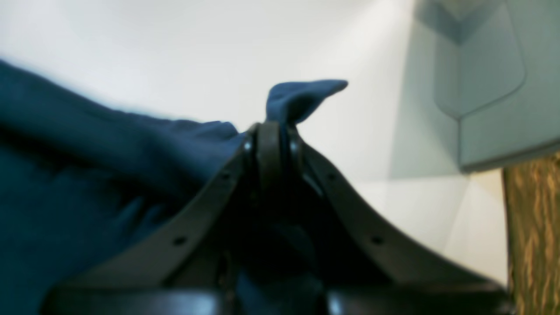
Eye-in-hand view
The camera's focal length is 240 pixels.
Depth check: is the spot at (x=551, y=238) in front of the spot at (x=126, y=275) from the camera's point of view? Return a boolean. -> False
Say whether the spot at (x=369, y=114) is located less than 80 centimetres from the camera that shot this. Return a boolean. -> True
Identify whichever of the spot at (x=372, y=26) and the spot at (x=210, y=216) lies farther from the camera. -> The spot at (x=372, y=26)
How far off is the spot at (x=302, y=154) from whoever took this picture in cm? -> 9.6 centimetres
